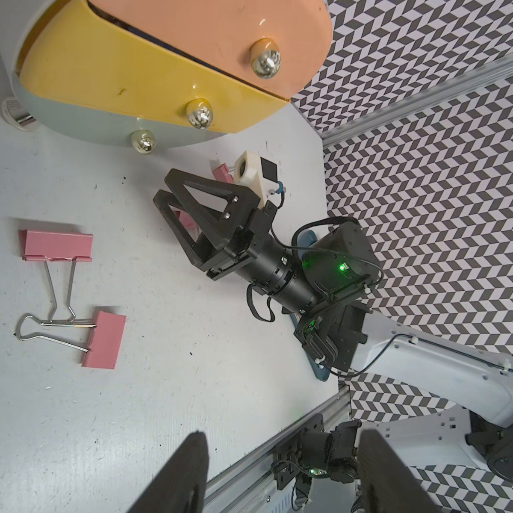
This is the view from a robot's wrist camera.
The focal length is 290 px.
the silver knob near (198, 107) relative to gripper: left: 0.059 m, then up: 0.097 m, then forward: 0.210 m
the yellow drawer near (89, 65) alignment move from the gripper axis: left: 0.106 m, then up: 0.115 m
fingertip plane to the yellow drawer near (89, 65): 0.140 m
